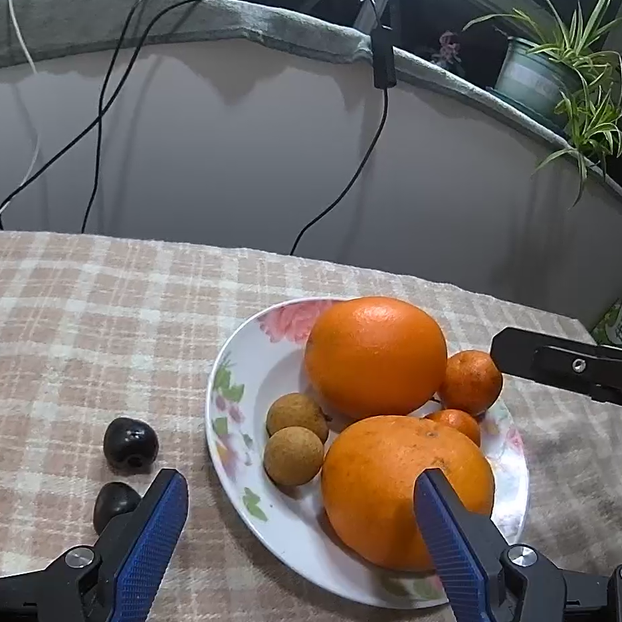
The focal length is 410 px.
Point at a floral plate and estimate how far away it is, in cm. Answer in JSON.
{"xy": [259, 363], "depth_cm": 20.7}
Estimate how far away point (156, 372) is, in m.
0.213
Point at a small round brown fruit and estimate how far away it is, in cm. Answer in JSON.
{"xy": [292, 450], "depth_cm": 16.7}
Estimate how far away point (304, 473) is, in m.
0.168
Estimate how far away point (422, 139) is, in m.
0.403
